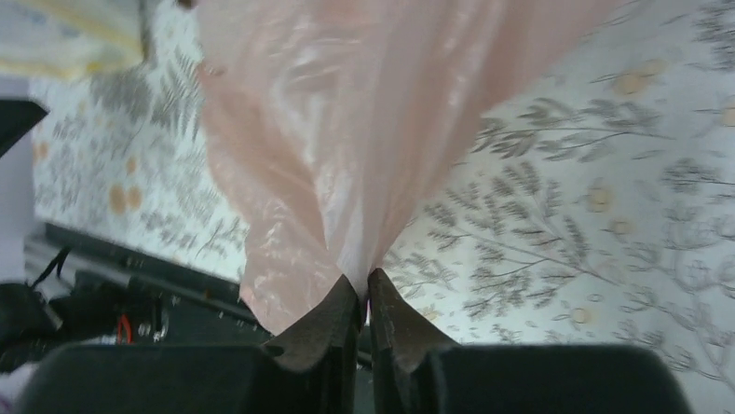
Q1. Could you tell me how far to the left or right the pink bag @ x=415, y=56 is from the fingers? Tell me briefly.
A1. Probably 3.0 cm to the right.

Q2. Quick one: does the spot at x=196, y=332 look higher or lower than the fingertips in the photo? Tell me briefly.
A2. In the photo, the spot at x=196, y=332 appears lower than the fingertips.

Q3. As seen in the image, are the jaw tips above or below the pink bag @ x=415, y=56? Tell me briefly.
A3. The jaw tips appear below the pink bag @ x=415, y=56 in the image.

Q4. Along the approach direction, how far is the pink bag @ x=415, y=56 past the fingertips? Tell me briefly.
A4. Looks like 14.7 cm.

